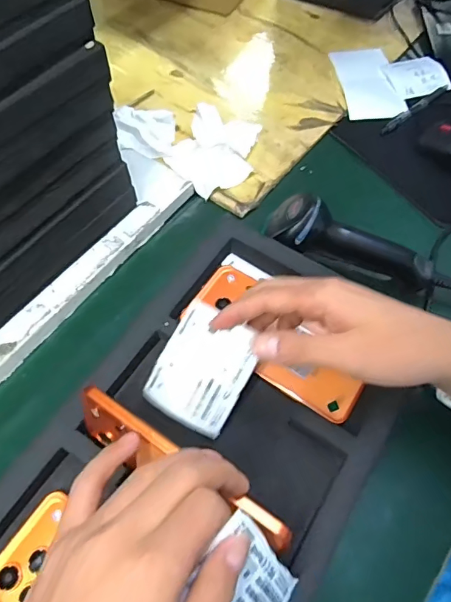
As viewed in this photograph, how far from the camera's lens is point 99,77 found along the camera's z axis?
1.215 ft

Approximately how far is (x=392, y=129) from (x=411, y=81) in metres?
0.104

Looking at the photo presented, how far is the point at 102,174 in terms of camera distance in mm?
447

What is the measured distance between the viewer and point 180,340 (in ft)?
1.188

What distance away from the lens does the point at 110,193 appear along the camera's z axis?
0.469 meters

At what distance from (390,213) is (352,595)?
1.275 ft

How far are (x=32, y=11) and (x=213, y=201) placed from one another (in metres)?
0.269

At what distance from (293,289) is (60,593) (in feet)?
0.688

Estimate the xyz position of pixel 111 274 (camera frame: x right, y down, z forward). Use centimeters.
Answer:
(-12.0, -2.9, 49.0)

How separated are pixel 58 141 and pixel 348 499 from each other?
0.360 metres

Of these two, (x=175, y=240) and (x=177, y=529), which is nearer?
(x=177, y=529)

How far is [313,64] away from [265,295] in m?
0.489

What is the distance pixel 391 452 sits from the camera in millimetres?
371

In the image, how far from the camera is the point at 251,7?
0.735 metres

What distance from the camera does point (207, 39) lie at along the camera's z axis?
69.4cm

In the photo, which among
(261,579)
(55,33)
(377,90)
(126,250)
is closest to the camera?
(261,579)

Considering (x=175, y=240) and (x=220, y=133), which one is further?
(x=220, y=133)

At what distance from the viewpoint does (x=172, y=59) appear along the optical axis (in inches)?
26.22

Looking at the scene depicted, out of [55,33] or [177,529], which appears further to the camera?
[55,33]

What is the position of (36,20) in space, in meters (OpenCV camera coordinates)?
(-0.129, -0.193, 0.313)

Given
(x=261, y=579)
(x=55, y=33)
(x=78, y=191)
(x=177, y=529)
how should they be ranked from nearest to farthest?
(x=177, y=529) < (x=261, y=579) < (x=55, y=33) < (x=78, y=191)

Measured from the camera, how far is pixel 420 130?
587mm

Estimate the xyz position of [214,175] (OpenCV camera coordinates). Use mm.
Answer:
(-13, -149, 546)
